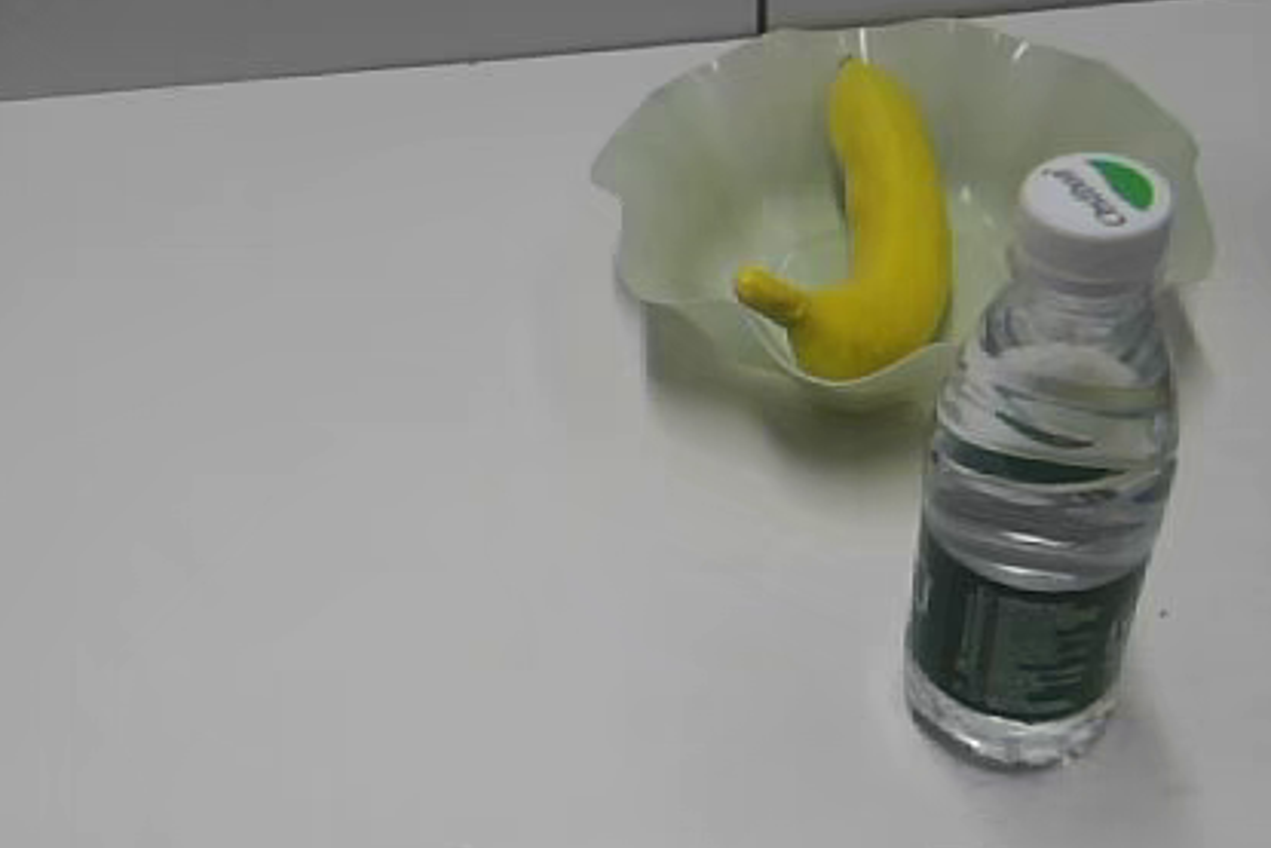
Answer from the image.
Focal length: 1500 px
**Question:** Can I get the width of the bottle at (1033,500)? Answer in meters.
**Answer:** 0.057 meters

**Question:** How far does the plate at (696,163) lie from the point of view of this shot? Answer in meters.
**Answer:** 0.571 meters

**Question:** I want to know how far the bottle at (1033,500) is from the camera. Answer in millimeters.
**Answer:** 341 millimeters

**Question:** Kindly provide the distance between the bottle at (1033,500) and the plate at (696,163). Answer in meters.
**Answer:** 0.277 meters

